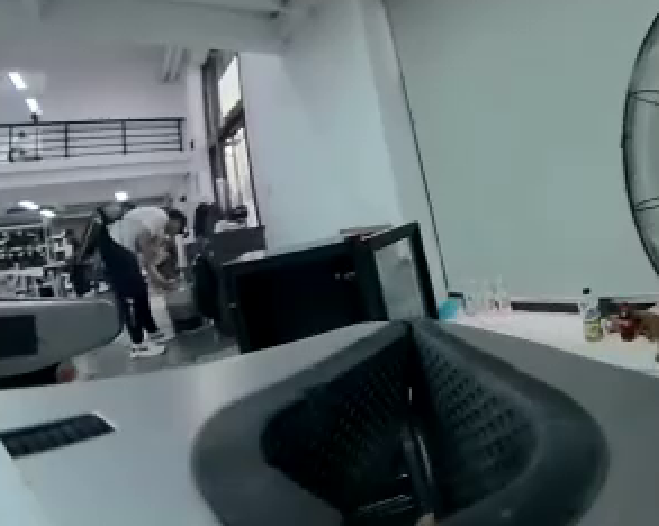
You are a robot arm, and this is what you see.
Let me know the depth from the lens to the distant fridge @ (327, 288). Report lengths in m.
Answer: roughly 1.081 metres
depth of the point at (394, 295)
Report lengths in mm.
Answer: roughly 1146 millimetres
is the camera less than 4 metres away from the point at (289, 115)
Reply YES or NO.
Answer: YES
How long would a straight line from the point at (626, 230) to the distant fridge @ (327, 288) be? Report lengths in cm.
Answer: roughly 134.1 centimetres
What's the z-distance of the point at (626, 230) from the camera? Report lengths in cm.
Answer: roughly 120.7 centimetres
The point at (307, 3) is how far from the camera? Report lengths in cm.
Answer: roughly 232.4 centimetres
